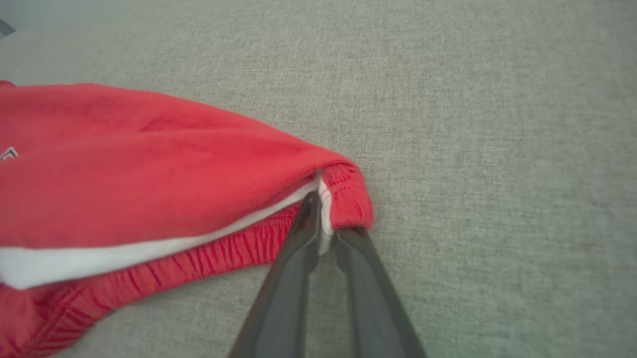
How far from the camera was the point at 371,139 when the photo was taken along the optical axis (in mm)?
112

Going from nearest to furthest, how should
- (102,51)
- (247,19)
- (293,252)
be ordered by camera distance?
(293,252)
(247,19)
(102,51)

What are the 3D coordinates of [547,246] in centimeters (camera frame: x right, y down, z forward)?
(8.0, 2.4, 8.3)

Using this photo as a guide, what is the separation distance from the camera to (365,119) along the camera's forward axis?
0.117 m

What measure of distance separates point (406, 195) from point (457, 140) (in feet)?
0.110

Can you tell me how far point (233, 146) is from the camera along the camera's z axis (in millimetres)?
104

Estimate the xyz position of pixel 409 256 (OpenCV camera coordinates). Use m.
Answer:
(0.034, 0.029, 0.090)

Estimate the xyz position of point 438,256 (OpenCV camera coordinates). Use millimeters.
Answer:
(43, 28, 88)

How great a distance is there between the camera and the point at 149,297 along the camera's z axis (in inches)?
4.06

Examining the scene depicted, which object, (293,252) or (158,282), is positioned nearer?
(293,252)

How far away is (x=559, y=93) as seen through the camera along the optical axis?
4.13 inches

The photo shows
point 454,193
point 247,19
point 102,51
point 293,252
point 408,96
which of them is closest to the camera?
point 293,252

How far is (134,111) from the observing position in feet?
0.389

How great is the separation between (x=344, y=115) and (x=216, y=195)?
6.9cm

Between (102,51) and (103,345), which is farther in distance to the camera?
(102,51)

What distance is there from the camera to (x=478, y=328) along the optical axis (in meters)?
0.078

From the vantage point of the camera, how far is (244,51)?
0.515 ft

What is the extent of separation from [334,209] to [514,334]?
70 millimetres

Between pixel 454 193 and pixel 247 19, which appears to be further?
pixel 247 19

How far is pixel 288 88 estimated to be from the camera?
0.134 metres

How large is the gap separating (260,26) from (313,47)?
51 millimetres

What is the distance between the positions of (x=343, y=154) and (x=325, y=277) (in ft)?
0.172

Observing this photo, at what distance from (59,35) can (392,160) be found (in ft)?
1.248
